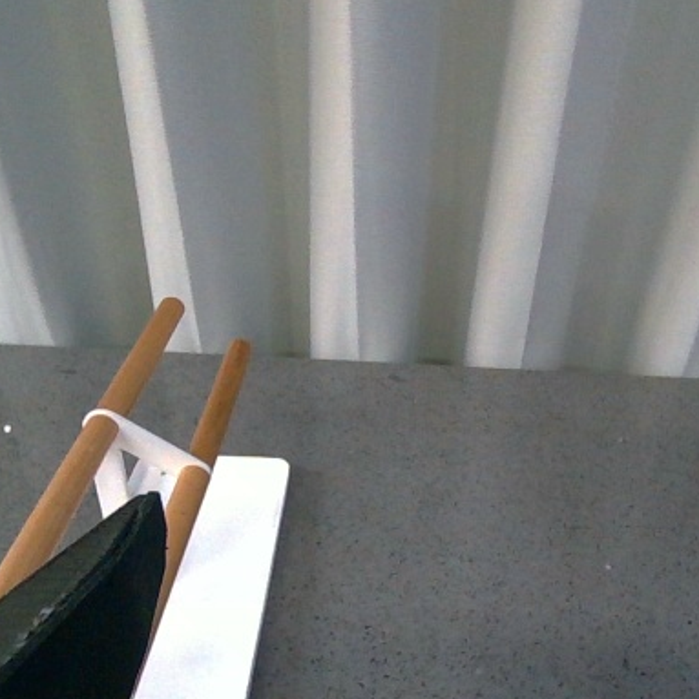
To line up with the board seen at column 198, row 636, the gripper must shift left.
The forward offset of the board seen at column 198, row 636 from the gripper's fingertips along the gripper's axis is 0.198 meters.
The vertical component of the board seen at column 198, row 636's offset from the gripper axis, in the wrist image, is 0.258 meters down.
